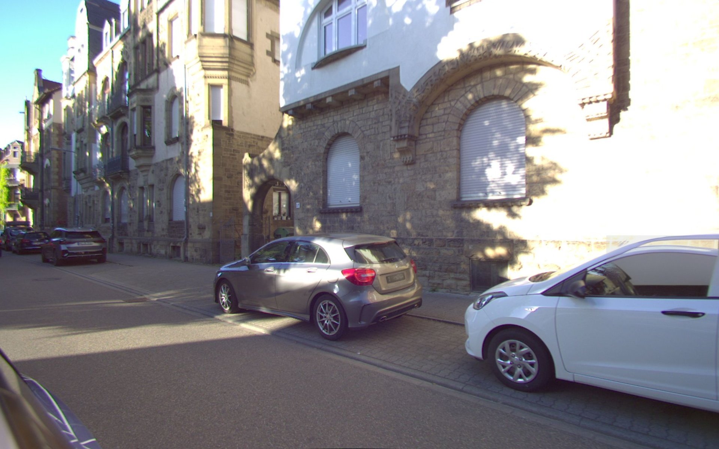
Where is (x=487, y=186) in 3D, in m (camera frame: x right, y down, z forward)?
(2.73, -0.74, 7.69)

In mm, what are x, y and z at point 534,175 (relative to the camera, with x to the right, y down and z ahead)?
(3348, -860, 6925)

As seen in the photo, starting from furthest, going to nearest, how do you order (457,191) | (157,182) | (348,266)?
1. (157,182)
2. (457,191)
3. (348,266)

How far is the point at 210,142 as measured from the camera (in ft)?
49.3

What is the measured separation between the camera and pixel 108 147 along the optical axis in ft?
81.1

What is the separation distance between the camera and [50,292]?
931 centimetres

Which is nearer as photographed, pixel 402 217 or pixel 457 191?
pixel 457 191

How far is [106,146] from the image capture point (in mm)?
24655

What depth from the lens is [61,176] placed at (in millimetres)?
30635

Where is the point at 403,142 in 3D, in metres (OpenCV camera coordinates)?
(1.12, -1.77, 8.40)

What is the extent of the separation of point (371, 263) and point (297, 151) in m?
7.09

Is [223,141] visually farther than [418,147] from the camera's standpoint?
Yes

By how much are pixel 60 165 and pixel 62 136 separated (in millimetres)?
6247

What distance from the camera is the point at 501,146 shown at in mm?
7512

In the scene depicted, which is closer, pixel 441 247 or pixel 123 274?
pixel 441 247

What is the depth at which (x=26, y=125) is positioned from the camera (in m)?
41.8

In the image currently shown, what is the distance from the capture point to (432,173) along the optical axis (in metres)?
8.33

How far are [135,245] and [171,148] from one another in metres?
6.21

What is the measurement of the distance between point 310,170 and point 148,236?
12.6 m

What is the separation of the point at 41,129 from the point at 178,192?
31719mm

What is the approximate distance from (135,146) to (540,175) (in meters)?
18.9

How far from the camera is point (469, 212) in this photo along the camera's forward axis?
7.75 m

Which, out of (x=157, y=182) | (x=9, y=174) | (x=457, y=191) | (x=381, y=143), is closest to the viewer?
(x=457, y=191)
